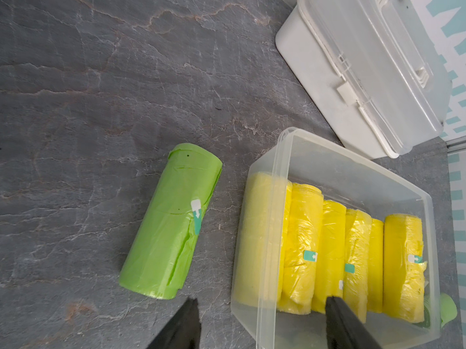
[request] Going left to right through the image, is the green roll seen at x=158, y=261 the first of the slim yellow roll seen at x=405, y=264 and the green roll seen at x=158, y=261 you would count?
[reply] yes
[request] To centre the storage box seen at x=333, y=171, which direction would be productive to pan, right or left?
[reply] right
[request] If the green roll seen at x=158, y=261 drifted to the left in the image and the slim yellow roll seen at x=405, y=264 didn't move, would the two get closer horizontally?
[reply] no
